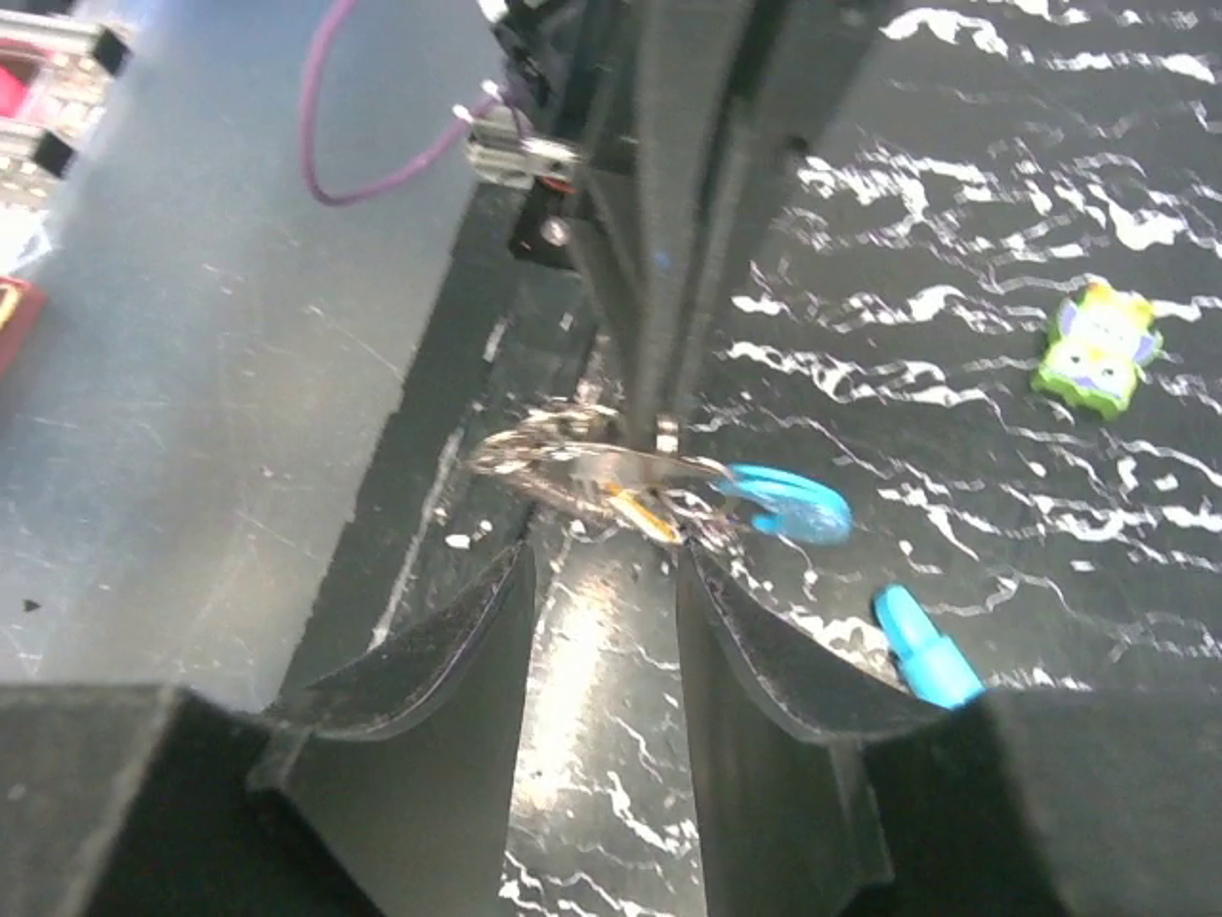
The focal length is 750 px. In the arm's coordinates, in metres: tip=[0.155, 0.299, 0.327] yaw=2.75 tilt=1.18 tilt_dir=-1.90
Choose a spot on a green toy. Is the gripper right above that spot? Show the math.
Green toy: pixel (1100, 335)
Spot straight below the gripper: (689, 657)
Error right in the image ≈ 0.247 m
Error up in the image ≈ 0.178 m
Image right, in the arm's axes = (cos(yaw), sin(yaw)) = (cos(2.75), sin(2.75)) = (-0.924, 0.382)
Image up, in the arm's axes = (-sin(yaw), cos(yaw)) = (-0.382, -0.924)
Move = error right × image right + error up × image up = 0.247 × (-0.924, 0.382) + 0.178 × (-0.382, -0.924) = (-0.296, -0.070) m
New position = tip + move = (0.155, 0.299) + (-0.296, -0.070) = (-0.141, 0.229) m
Length of the move = √((-0.296)² + (-0.070)²) = 0.304 m
Lined up (within 0.02 m)? 0.304 ≥ 0.02, so no
